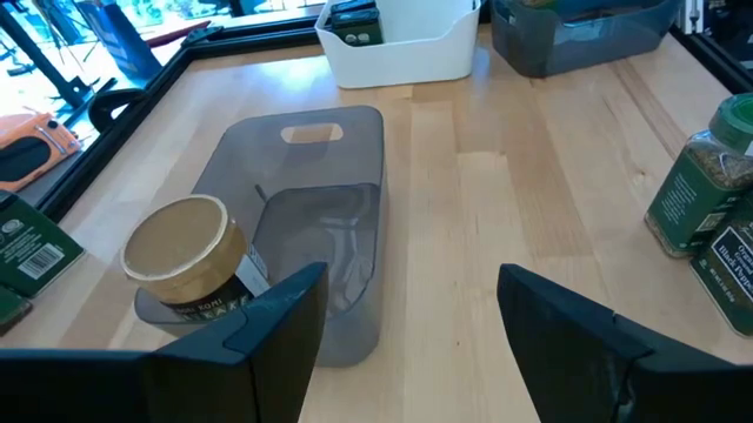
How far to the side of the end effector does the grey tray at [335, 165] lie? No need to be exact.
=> left 5 cm
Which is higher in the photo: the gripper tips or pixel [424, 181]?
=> pixel [424, 181]
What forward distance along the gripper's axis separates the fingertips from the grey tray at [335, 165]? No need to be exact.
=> ~26 cm
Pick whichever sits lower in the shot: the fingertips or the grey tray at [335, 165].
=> the fingertips
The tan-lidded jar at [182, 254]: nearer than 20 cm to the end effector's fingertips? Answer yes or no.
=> yes
